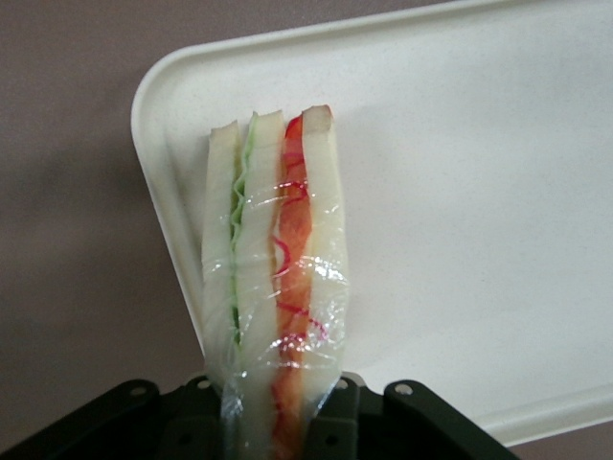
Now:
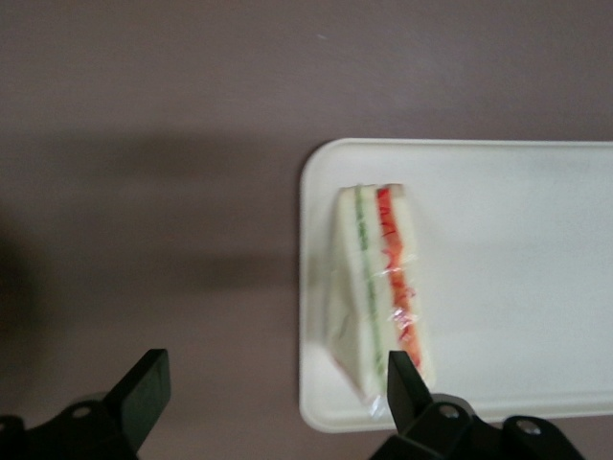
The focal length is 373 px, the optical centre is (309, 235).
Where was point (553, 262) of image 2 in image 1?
[577, 196]
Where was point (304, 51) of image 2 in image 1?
out of view
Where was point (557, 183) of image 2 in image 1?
[564, 67]
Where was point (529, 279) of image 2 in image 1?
[545, 229]
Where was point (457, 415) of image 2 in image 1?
on the gripper
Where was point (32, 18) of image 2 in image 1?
out of view
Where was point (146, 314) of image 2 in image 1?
out of view
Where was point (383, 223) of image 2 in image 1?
[283, 185]
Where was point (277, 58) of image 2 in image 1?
out of view
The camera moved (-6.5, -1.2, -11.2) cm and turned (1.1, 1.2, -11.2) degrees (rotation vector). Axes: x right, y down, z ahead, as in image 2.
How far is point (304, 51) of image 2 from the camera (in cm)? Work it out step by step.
Same point in image 1: out of view, so can't triangulate
Estimated depth ~ 25.5 cm
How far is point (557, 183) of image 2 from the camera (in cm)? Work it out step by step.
Same point in image 1: (564, 67)
Lens distortion: small
Without the rotation = (564, 67) rotated by (-1.1, -1.2, 11.2) degrees = (577, 129)
Parallax in y = 129 - 183 = -54 px
Pixels from centre = 129 - 235 = -106 px
Depth = (focal length * move down - pixels from centre * move ahead) / parallax = (373 * (-1.2) - (-106) * (-11.2)) / (-54) = (-447.6 - 1187.2) / (-54) = -1634.8 / (-54) = 30.3 cm
